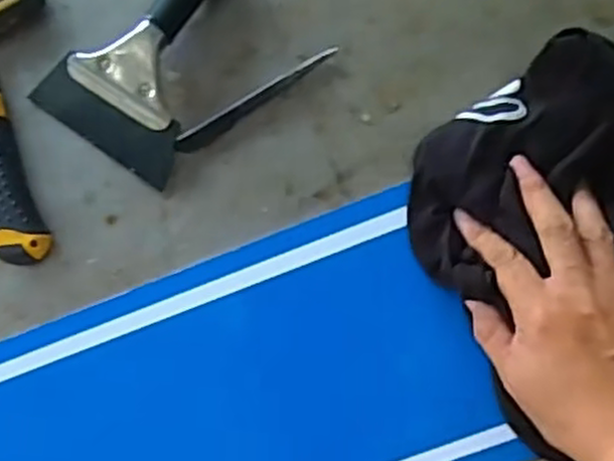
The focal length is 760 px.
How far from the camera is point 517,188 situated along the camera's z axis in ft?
1.705

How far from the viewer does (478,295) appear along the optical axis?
1.677 ft

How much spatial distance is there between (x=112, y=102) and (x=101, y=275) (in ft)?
0.415

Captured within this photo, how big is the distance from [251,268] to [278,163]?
3.08 inches

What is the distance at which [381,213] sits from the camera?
21.41 inches

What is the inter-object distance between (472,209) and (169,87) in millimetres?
229

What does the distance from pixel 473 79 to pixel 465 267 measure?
13.7 centimetres

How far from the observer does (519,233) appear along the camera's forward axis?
1.694ft

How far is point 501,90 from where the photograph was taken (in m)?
0.551

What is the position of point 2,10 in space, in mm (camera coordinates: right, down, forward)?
(-225, -164, 538)

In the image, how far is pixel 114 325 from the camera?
1.805 feet

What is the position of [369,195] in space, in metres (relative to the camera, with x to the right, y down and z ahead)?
(0.041, -0.024, 0.548)

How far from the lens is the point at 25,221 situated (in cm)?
52.8

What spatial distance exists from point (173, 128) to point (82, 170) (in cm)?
7.5

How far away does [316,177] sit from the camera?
0.553m

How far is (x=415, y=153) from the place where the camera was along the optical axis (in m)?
0.550

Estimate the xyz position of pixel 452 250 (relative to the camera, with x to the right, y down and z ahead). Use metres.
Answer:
(0.093, 0.013, 0.531)

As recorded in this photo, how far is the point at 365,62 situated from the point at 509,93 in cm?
9.8
